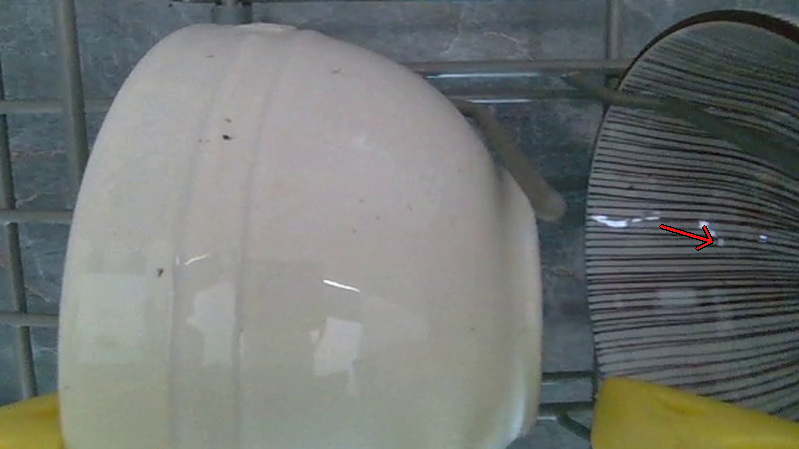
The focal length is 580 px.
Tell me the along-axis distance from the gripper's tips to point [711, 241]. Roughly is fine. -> 5 centimetres
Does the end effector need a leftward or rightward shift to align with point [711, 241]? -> Right
